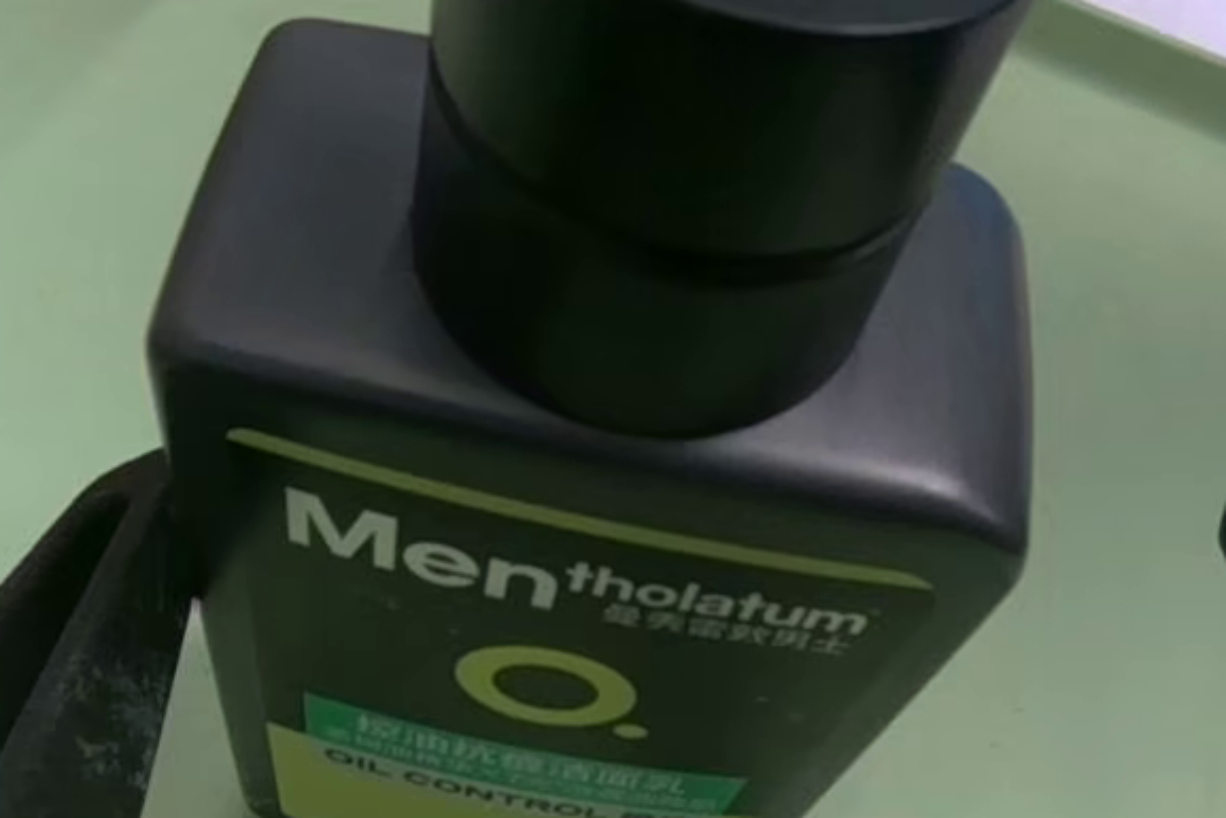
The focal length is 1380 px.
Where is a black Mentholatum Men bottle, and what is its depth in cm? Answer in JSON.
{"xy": [591, 364], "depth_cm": 8.3}
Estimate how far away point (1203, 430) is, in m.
0.23
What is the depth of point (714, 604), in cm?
10.1
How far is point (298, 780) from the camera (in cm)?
15.1
